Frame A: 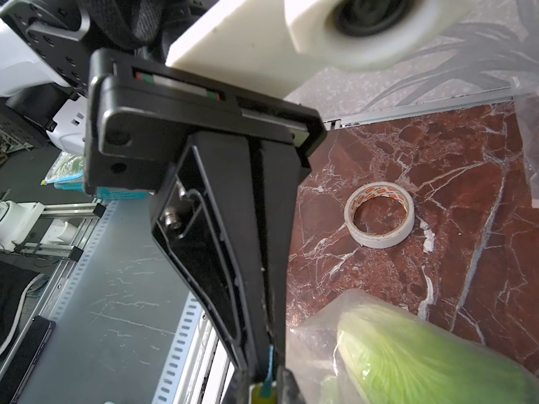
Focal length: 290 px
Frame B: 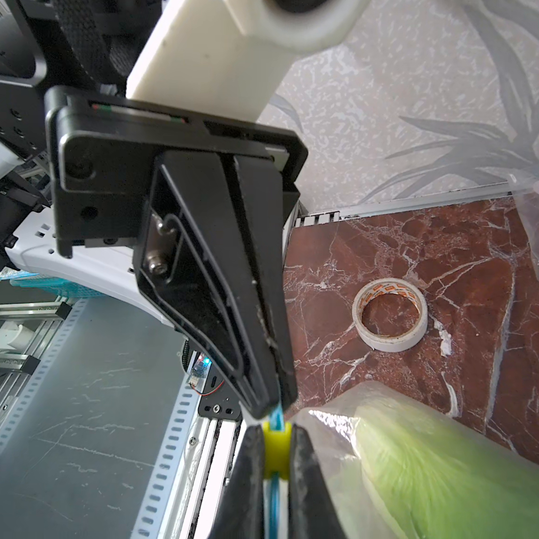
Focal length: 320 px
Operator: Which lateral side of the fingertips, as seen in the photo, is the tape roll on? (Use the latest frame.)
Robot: right
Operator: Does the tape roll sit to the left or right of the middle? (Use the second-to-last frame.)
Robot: right
